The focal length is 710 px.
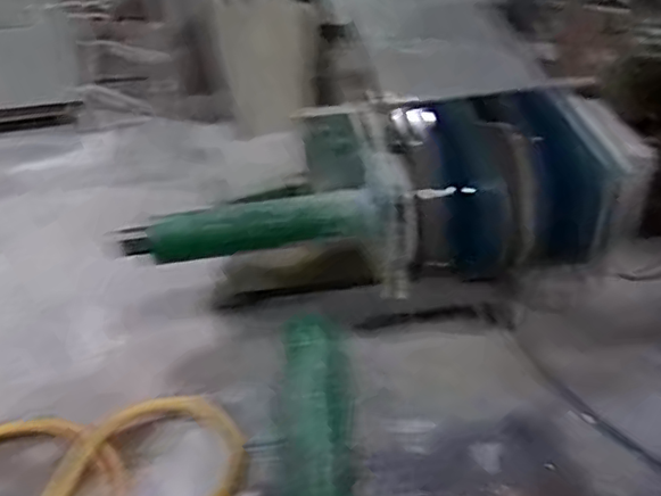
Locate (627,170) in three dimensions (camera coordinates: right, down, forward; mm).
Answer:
(483, -127, 1168)

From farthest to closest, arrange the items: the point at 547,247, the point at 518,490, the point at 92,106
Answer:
1. the point at 92,106
2. the point at 518,490
3. the point at 547,247

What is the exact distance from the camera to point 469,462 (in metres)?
1.444

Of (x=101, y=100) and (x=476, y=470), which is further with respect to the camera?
(x=101, y=100)

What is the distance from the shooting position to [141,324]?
1.822 m

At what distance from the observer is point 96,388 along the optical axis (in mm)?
1839

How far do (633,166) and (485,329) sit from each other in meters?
0.794

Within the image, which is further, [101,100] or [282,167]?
[101,100]

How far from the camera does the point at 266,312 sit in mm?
1845

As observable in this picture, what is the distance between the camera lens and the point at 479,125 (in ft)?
3.879

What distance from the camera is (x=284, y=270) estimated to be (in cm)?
174.3

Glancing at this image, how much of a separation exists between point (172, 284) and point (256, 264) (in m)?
0.233

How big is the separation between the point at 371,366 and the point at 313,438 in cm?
99.8

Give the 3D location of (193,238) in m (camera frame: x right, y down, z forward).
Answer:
(-0.233, -0.016, 1.199)

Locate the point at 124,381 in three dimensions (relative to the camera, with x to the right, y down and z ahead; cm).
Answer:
(-54.2, 35.2, 184.4)

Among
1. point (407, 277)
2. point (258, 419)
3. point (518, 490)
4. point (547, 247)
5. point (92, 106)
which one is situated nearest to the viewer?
point (407, 277)

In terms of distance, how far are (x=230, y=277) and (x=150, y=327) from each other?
0.256 m

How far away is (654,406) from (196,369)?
109.8cm

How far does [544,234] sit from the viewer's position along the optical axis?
1.314 metres

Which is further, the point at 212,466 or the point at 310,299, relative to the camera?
the point at 310,299

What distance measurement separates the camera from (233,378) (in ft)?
6.131

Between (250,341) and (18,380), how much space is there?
0.631 m

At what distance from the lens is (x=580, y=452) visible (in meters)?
1.515
